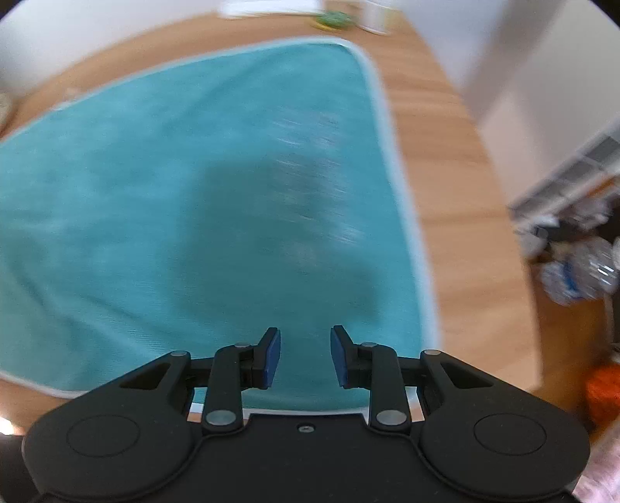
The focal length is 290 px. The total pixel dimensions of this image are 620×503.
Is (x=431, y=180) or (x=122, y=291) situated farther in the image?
(x=431, y=180)

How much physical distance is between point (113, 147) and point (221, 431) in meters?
0.237

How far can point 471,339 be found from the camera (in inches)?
7.67

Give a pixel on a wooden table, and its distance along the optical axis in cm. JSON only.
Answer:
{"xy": [457, 217], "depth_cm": 21.6}

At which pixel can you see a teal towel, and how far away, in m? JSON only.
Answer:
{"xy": [193, 185], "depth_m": 0.178}

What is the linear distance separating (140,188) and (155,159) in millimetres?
25

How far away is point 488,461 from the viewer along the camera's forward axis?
0.038 metres

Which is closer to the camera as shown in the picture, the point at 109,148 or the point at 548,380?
the point at 109,148

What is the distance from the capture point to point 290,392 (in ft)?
0.522

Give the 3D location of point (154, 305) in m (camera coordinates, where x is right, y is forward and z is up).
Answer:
(-0.100, 0.160, -0.025)

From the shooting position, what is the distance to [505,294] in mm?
206

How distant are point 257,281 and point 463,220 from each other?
173 mm

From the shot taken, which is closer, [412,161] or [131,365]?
[131,365]

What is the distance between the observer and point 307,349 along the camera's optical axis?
0.164 meters

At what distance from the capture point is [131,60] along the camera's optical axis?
216 mm

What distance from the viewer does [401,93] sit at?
0.237 meters

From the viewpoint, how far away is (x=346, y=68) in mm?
210

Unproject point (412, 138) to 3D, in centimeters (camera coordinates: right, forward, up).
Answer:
(8.8, 22.7, 11.4)

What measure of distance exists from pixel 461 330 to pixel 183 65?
338 mm
